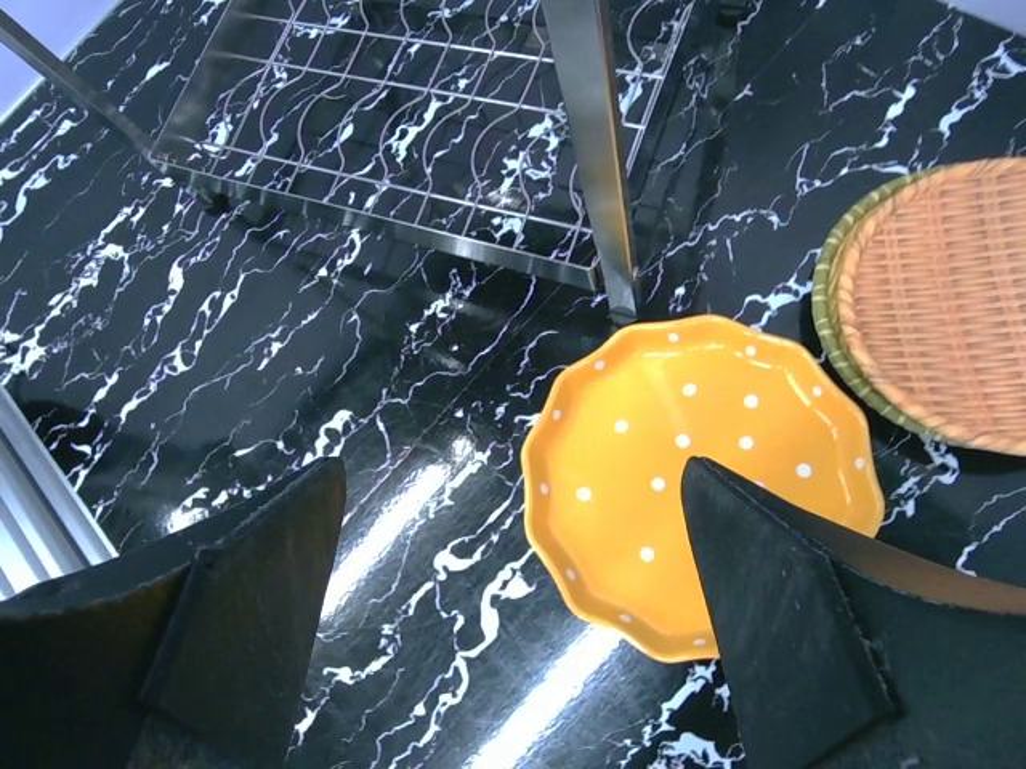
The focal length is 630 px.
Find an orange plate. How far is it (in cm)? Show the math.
Pixel: (707, 385)
Edge pixels: (554, 580), (823, 372)
Size in pixels = sqrt((823 - 554)^2 + (580 - 372)^2) = 340 px
True size ≈ 19.2 cm
Depth = focal length * true size / size in pixels = 630 * 19.2 / 340 = 35.6 cm
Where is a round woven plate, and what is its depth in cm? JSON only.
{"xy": [932, 265], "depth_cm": 36.9}
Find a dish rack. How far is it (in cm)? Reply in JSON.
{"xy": [454, 127], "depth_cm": 50.8}
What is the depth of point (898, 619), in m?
0.07
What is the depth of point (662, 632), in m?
0.34
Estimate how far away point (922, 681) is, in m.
0.06
